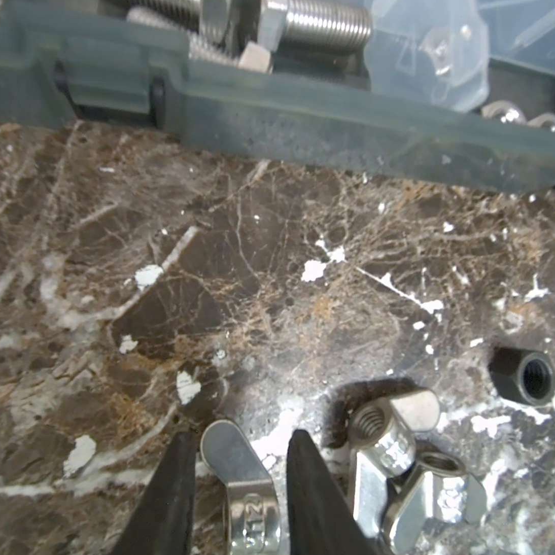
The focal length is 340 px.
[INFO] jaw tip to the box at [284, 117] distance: 8.8 centimetres
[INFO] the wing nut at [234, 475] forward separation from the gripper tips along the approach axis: 1.1 centimetres
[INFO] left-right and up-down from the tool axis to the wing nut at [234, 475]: 0.1 centimetres to the left and 2.6 centimetres down
